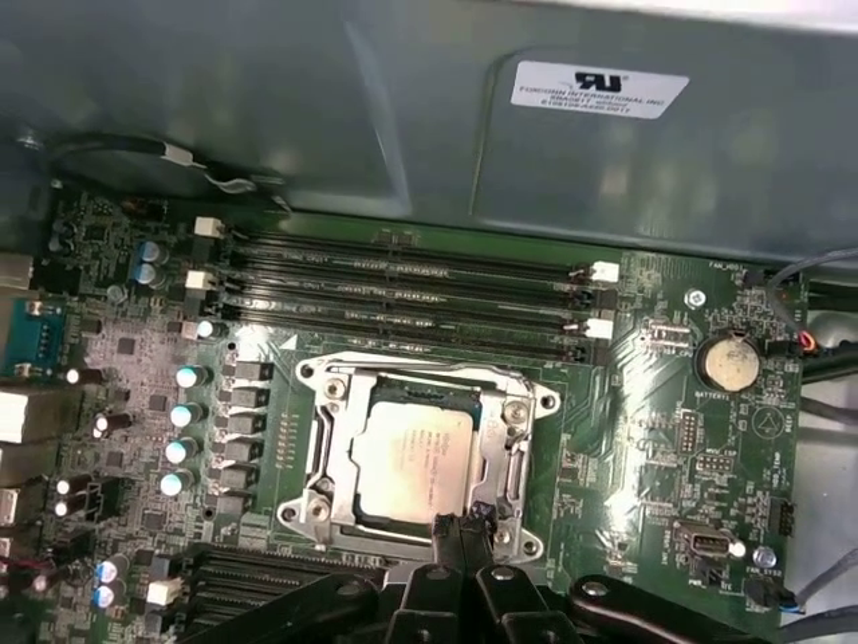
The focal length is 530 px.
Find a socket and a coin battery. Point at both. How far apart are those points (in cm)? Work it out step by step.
Socket: at (418, 450), depth ≈ 20.1 cm
Coin battery: at (727, 360), depth ≈ 20.1 cm
Offset across the image ≈ 12.2 cm
Depth offset = 20.1 - 20.1 = 0.0 cm
Total distance = √(offset across the image² + depth offset²) = √(12.2² + 0.0²) = 12.2 cm
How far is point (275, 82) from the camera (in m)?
0.12
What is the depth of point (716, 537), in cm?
19.0
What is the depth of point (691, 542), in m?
0.19
